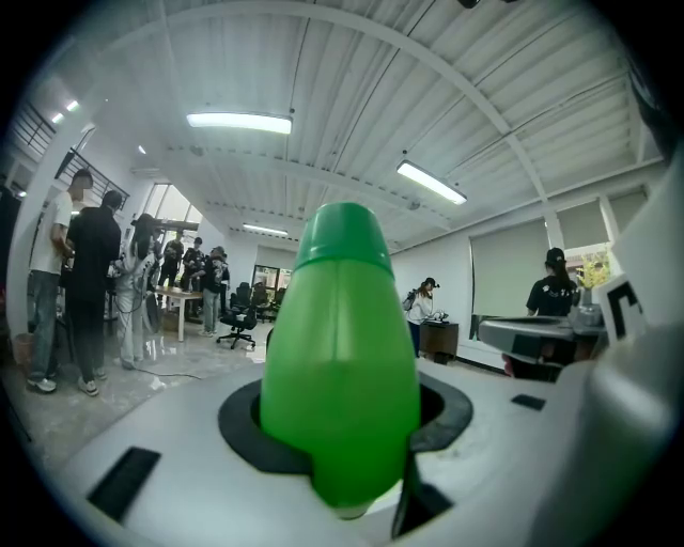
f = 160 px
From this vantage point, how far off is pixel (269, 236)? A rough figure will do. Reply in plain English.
Its depth is about 491 cm.
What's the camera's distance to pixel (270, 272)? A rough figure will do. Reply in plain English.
Estimated at 484 cm.
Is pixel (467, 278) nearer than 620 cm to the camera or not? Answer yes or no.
Yes
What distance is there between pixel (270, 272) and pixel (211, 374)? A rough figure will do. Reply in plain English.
It comes to 376 cm.
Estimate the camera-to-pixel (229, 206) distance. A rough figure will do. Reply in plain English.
About 352 cm from the camera.
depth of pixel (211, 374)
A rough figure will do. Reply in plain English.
135 cm from the camera.
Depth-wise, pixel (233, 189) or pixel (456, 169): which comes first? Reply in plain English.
Pixel (456, 169) is closer.
